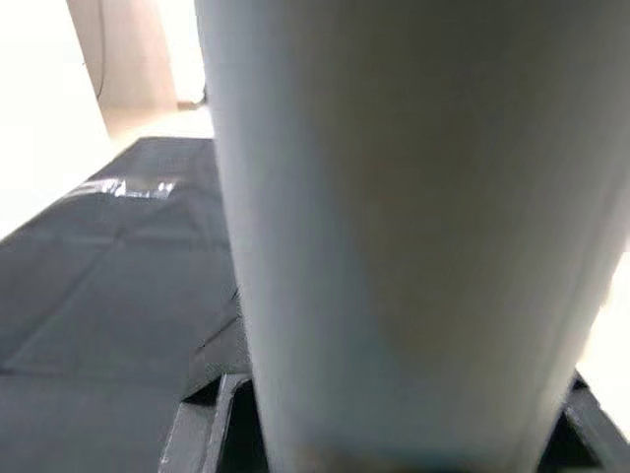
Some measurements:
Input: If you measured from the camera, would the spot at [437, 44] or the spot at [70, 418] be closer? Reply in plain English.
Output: The spot at [437, 44] is closer.
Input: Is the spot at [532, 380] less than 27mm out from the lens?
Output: no
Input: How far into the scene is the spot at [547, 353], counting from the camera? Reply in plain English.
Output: It's 54mm away.
